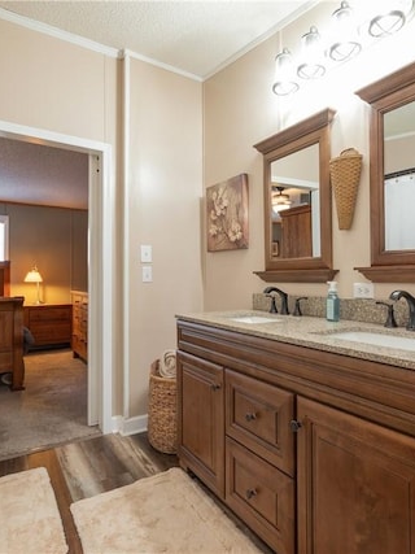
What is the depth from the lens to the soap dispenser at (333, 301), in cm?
185.2
